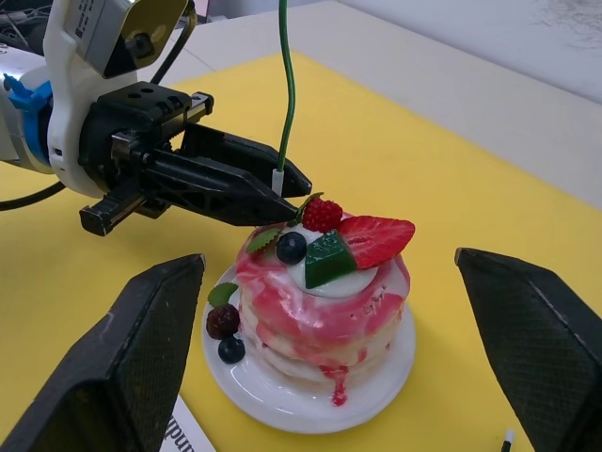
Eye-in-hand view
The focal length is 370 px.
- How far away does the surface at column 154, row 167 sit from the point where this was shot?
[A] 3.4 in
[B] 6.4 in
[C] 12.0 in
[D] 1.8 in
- [B] 6.4 in
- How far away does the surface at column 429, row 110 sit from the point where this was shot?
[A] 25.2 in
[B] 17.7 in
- [B] 17.7 in
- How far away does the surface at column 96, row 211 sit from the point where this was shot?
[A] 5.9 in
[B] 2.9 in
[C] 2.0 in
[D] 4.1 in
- [A] 5.9 in
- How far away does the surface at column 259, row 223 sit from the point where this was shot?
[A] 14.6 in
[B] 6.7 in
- [B] 6.7 in
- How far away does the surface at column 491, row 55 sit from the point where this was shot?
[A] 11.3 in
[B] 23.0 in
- [B] 23.0 in
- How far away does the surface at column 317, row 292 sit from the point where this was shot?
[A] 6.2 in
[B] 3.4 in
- [A] 6.2 in
